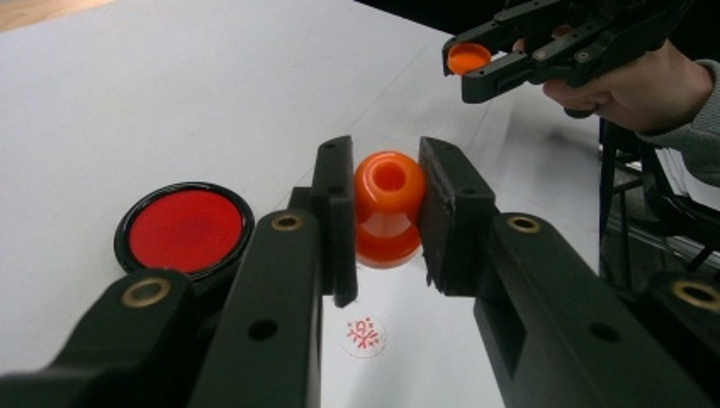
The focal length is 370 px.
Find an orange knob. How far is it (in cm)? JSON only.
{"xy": [388, 174], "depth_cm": 9.7}
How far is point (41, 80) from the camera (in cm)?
27.5
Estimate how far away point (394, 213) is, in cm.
9.5
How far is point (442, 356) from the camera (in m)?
0.183
